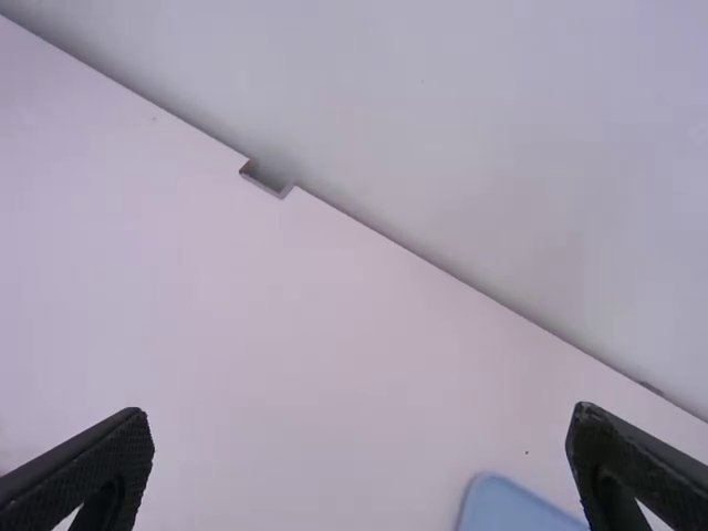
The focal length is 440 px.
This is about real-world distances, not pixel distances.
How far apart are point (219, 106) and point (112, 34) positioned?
0.500 feet

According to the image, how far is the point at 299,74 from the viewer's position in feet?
1.490

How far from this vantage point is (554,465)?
466 mm

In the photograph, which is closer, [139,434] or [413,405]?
[139,434]

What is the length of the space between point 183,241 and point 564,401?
472mm

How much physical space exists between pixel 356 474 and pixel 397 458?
0.044m

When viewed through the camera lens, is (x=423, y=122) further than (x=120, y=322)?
Yes

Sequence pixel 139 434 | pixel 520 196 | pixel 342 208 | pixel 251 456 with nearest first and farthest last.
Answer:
1. pixel 139 434
2. pixel 251 456
3. pixel 520 196
4. pixel 342 208

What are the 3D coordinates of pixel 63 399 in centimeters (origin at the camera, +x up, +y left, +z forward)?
(-10.8, 24.5, 36.0)

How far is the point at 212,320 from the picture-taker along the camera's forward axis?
0.431 m

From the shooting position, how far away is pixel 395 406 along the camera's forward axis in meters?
0.445

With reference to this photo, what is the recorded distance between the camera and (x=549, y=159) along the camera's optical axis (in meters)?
0.406

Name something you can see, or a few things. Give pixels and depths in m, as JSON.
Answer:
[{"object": "blue tray", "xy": [509, 508], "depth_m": 0.423}, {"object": "wall", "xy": [498, 144], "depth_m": 0.417}]

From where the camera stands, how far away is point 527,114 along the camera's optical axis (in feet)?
1.261

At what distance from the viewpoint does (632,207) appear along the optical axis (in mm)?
405

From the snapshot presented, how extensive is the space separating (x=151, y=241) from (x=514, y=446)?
0.443 metres

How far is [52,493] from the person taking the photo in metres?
0.066

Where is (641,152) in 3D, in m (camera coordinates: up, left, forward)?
(0.101, -0.243, 0.366)
